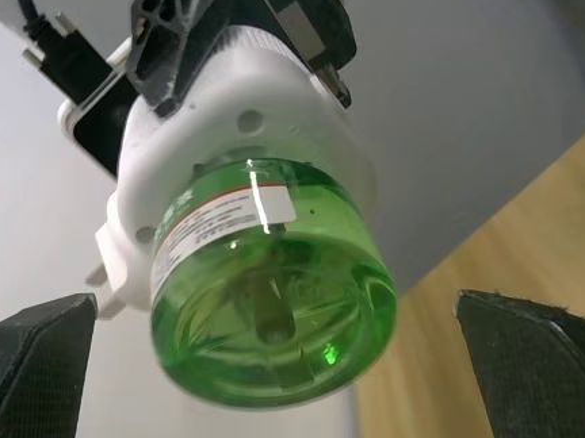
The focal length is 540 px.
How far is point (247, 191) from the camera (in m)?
0.101
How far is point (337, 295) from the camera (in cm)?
10.2
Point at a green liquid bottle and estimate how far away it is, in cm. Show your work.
Position in the image: (268, 321)
Opposite edges: (274, 160), (274, 406)
Apparent size = 406 - 160 = 246 px
Real size ≈ 5.1 cm
Depth = focal length · real size / apparent size = 540 · 5.1 / 246 = 11.2 cm
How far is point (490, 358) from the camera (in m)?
0.091
